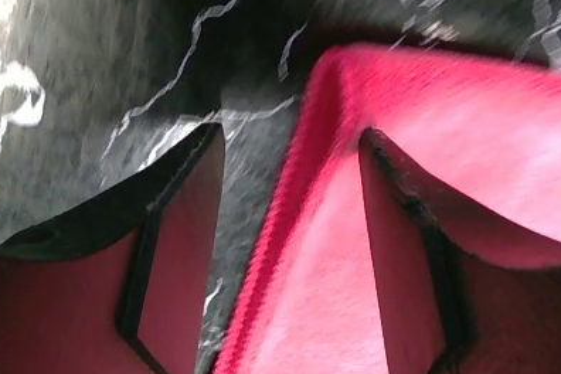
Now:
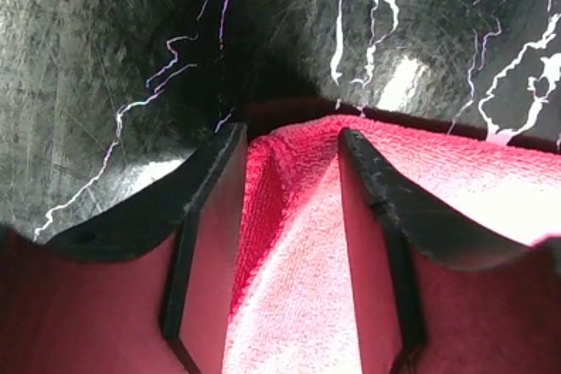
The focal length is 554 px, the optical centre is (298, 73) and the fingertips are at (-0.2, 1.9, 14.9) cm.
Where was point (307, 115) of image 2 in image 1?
[375, 36]
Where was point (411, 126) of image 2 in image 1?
[481, 52]
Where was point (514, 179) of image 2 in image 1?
out of view
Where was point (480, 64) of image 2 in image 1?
out of view
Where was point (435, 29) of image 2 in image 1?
out of view
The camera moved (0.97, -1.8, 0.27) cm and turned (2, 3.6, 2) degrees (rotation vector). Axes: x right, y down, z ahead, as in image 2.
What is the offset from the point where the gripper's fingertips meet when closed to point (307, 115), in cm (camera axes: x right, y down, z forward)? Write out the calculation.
Match in image 1: (375, 36)
Lens distortion: small
With the camera's turn undone = (375, 36) rotated by (-2, -3.6, -2) degrees = (339, 54)
Shift in y = 54 - 115 = -61 px
Pixels from centre = 54 - 73 = -19 px
Depth = (focal length * move down - pixels from centre * move ahead) / shift = (554 * (-1.8) - (-19) * 0.27) / (-61) = (-997.2 - (-5.13)) / (-61) = -992.07 / (-61) = 16.3 cm
Right of the camera = (x - centre x) * depth / focal length = (307 - 298) * 16.3 / 554 = 0.3 cm
Down from the camera = (y - centre y) * depth / focal length = (115 - 73) * 16.3 / 554 = 1.2 cm
Offset = (right, down, depth) - fingertips = (0.3, 1.2, 16.3) - (-0.2, 1.9, 14.9) = (0.5, -0.7, 1.4) cm
Between the fingers? maybe
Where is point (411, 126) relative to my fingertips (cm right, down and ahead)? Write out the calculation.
Match in image 1: (481, 52)
Lens distortion: small
With the camera's turn undone = (481, 52) rotated by (-2, -3.6, -2) degrees = (443, 66)
Shift in y = 66 - 126 = -60 px
Pixels from centre = 66 - 73 = -7 px
Depth = (focal length * move down - pixels from centre * move ahead) / shift = (554 * (-1.8) - (-7) * 0.27) / (-60) = (-997.2 - (-1.89)) / (-60) = -995.31 / (-60) = 16.6 cm
Right of the camera = (x - centre x) * depth / focal length = (411 - 298) * 16.6 / 554 = 3.4 cm
Down from the camera = (y - centre y) * depth / focal length = (126 - 73) * 16.6 / 554 = 1.6 cm
Offset = (right, down, depth) - fingertips = (3.4, 1.6, 16.6) - (-0.2, 1.9, 14.9) = (3.6, -0.3, 1.7) cm
Between the fingers? maybe
